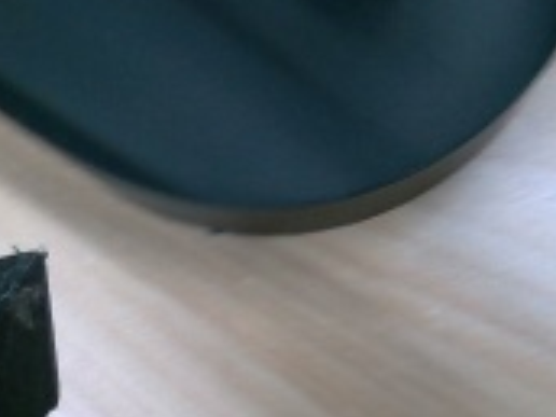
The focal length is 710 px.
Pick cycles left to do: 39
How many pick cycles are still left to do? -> There are 39 pick cycles left to do.
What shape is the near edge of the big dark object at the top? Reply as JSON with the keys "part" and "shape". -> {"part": "near edge", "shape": "curved"}
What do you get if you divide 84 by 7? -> 84 divided by 7 is 12.
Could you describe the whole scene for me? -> A large, dark object with a rounded edge fills the top of the view, resting on a pale surface that looks like wood. A piece of something black with a frayed top pokes in at the lower left. The picture is quite blurry.
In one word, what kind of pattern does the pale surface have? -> Streaked
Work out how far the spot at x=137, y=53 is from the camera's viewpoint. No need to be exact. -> 188 millimeters
